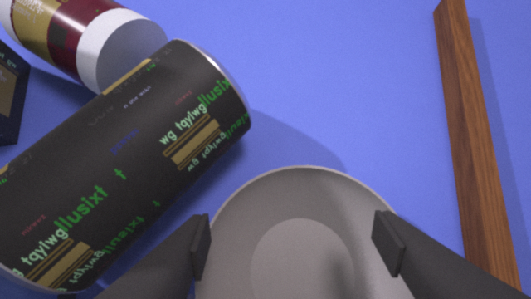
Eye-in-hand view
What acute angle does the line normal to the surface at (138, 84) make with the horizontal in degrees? 79
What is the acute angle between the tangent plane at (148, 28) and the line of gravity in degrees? 0
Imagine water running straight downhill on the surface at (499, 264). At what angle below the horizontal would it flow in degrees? 0
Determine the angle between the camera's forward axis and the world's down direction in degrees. 22
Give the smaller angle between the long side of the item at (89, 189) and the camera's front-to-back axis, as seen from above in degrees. 40
